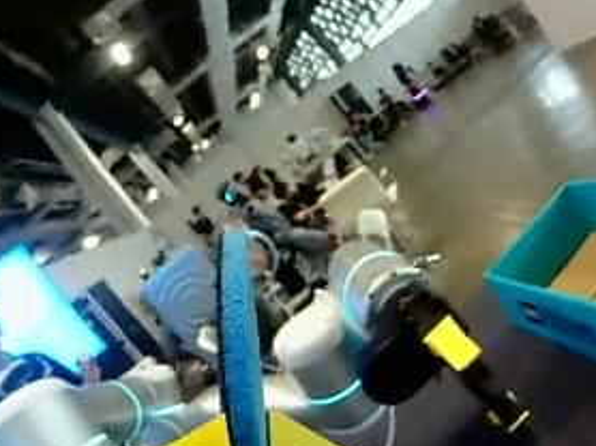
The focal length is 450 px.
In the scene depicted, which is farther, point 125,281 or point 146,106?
point 146,106

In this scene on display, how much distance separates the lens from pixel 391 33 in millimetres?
7735

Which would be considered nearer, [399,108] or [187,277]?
[187,277]

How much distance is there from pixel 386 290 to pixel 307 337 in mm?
113

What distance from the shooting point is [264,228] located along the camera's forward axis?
3.67 metres

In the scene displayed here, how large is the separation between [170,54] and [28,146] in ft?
9.63

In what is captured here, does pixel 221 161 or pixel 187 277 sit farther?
pixel 221 161

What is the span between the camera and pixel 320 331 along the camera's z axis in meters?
0.53

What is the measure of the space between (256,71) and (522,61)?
4992 mm

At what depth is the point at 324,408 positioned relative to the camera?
21.17 inches

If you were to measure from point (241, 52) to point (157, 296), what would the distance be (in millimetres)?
6356

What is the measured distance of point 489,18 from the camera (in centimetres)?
669.8

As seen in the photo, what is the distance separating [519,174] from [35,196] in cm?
676.2

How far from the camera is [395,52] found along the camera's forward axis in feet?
25.45

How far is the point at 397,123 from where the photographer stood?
798.0cm

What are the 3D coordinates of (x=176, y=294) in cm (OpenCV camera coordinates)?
(-90.7, 53.8, 328.1)

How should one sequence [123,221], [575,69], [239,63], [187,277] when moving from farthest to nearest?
1. [239,63]
2. [123,221]
3. [575,69]
4. [187,277]

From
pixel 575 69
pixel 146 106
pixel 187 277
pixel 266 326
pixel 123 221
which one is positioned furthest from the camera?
pixel 146 106

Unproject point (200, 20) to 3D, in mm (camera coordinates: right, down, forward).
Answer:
(-1622, -3546, 7174)

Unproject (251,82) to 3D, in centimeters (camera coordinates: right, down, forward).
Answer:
(-87.1, -277.6, 858.8)

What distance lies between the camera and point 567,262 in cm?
85.8

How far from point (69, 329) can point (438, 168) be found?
4503mm

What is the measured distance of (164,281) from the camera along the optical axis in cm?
331.1
